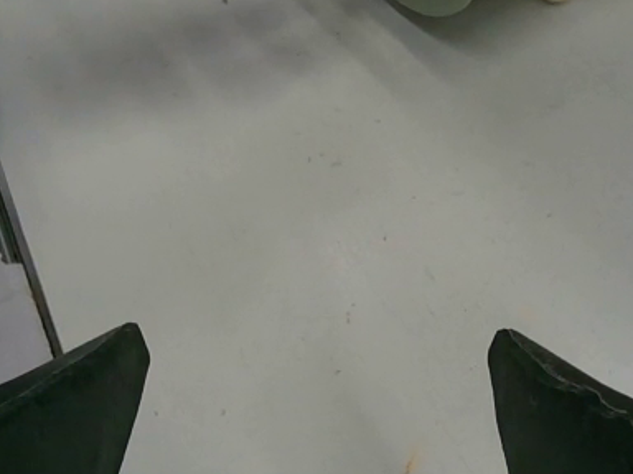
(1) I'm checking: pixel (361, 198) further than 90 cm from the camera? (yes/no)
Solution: no
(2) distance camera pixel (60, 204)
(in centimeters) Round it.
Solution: 45 cm
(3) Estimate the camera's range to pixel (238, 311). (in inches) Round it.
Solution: 15 in
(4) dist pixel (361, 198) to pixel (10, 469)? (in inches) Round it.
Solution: 13 in
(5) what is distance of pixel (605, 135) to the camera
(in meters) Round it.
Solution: 0.41 m
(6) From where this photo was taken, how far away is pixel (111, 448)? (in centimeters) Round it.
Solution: 13 cm
